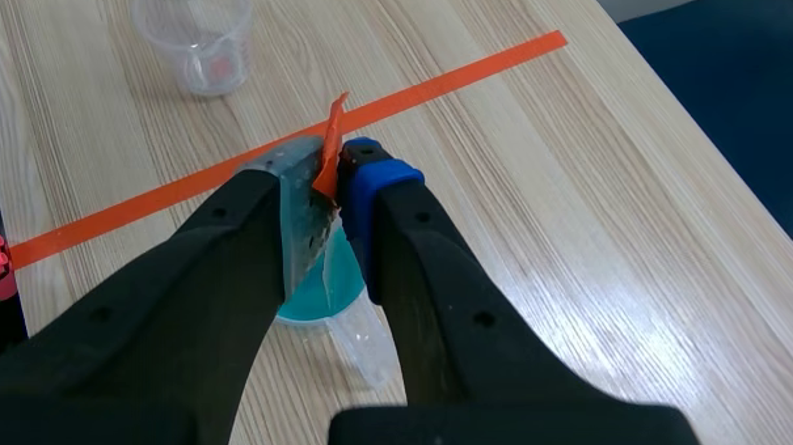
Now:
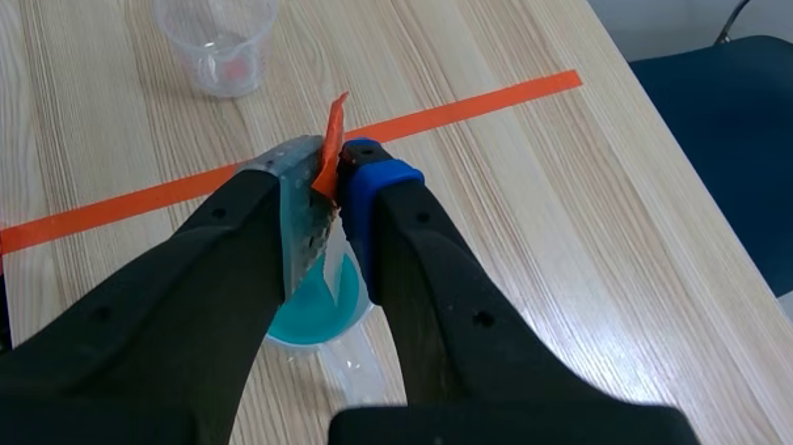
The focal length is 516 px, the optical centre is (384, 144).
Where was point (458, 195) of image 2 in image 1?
[453, 165]
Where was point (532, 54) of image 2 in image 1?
[514, 19]
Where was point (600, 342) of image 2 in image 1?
[611, 293]
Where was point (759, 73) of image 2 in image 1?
[753, 18]
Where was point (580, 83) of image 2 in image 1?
[565, 42]
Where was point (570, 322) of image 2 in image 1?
[579, 278]
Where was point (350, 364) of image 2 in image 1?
[359, 337]
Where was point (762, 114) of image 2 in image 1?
[760, 58]
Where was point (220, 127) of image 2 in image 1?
[213, 125]
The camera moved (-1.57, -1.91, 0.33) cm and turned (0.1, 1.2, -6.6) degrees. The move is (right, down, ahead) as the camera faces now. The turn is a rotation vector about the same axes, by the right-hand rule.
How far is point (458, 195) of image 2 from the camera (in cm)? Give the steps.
In image 1: (453, 165)
Lens distortion: small
Corrected for the turn = (453, 165) rotated by (-0.1, -1.2, 6.6) degrees = (439, 173)
Parallax in y = 173 - 195 = -22 px
Pixels from centre = 173 - 144 = 29 px
Depth = (focal length * move down - pixels from centre * move ahead) / parallax = (516 * (-1.91) - 29 * 0.33) / (-22) = (-985.56 - 9.57) / (-22) = -995.13 / (-22) = 45.2 cm
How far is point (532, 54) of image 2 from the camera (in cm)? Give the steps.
In image 1: (514, 19)
Lens distortion: small
Corrected for the turn = (514, 19) rotated by (-0.1, -1.2, 6.6) degrees = (516, 36)
Parallax in y = 36 - 54 = -18 px
Pixels from centre = 36 - 144 = -108 px
Depth = (focal length * move down - pixels from centre * move ahead) / parallax = (516 * (-1.91) - (-108) * 0.33) / (-18) = (-985.56 - (-35.64)) / (-18) = -949.92 / (-18) = 52.8 cm
